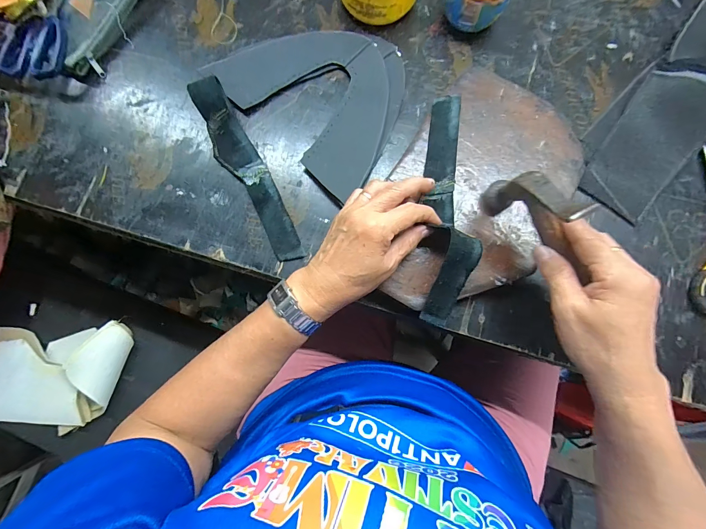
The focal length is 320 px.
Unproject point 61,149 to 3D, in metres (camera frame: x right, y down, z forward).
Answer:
(-0.336, -0.133, 0.372)

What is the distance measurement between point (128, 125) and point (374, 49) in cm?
29.9

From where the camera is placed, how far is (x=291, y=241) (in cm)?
34.8

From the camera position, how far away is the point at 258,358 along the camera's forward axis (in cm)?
29.4

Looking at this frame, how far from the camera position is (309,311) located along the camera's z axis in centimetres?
29.2

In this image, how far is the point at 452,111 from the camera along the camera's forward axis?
0.351 meters

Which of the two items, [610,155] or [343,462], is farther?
[610,155]

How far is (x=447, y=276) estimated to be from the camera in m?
0.297

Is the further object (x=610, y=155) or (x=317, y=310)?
(x=610, y=155)

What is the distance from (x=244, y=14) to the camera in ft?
1.312

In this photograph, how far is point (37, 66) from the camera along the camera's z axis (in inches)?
14.34

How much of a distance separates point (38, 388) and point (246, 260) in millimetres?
422

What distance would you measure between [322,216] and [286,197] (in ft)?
0.149

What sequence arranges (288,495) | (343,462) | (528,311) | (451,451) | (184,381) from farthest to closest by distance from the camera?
(528,311), (184,381), (451,451), (343,462), (288,495)

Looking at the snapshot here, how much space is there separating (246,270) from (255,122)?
0.568 feet

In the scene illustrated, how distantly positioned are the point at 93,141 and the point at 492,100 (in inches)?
17.94

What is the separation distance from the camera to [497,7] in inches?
14.12

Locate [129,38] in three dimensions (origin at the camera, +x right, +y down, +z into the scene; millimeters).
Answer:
(-271, -274, 391)

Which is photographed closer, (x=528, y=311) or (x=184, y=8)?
(x=528, y=311)

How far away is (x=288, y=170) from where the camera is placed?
36.4 cm

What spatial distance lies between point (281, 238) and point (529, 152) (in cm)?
28.2

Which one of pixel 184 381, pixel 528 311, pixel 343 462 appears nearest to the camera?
pixel 343 462

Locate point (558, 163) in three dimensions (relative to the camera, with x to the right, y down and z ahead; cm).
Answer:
(21.7, -10.7, 34.1)
